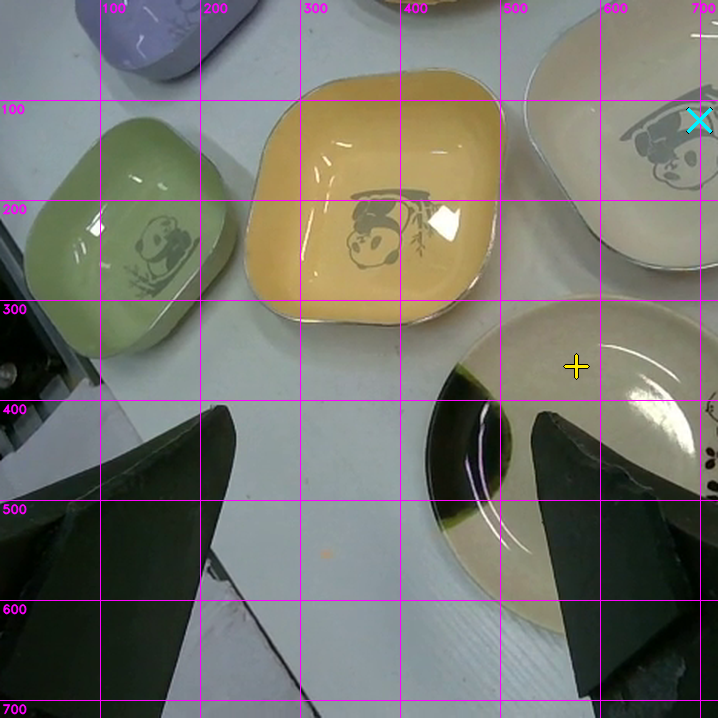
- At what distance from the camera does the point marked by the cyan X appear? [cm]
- 29.6 centimeters.
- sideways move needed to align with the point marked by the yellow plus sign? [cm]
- Right: 8.7 centimeters.
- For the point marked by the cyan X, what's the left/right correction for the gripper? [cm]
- Right: 15.0 centimeters.
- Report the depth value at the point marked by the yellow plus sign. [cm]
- 28.9 centimeters.
